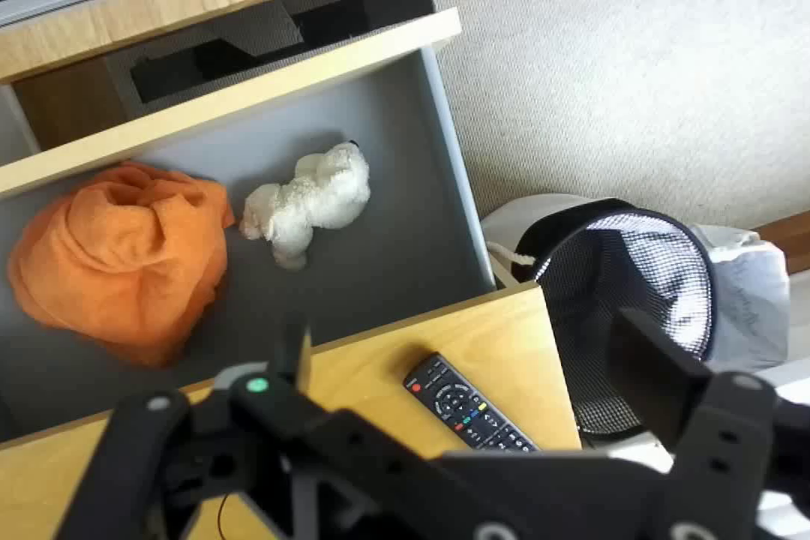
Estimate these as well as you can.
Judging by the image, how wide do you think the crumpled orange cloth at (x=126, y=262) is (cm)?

Something like 26.5 centimeters.

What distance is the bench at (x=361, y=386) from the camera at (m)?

Roughly 0.572 meters from the viewpoint.

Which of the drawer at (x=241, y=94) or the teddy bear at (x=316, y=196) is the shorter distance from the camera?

It looks like the drawer is nearer.

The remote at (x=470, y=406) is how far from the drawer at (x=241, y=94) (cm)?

About 38.4 centimeters.

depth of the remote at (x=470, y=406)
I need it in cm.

Approximately 54.2 centimeters.

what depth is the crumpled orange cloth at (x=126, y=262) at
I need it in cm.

Maybe 64.4 centimeters.

